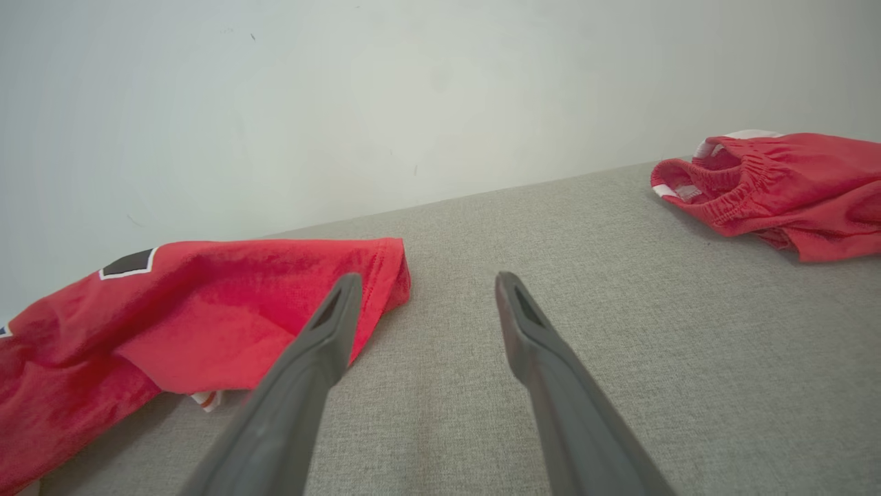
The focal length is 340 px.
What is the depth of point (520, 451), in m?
0.152
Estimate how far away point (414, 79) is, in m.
0.486
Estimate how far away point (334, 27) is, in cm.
45.6
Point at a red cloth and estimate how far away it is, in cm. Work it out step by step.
Position in the image: (179, 322)
Endpoints: (155, 249), (209, 390)
Size in pixels = √((209 - 155)² + (390 - 249)²) = 151 px
Physical size ≈ 8.5 cm
Distance from the camera = focal length × physical size / size in pixels = 340 × 8.5 / 151 = 19.1 cm
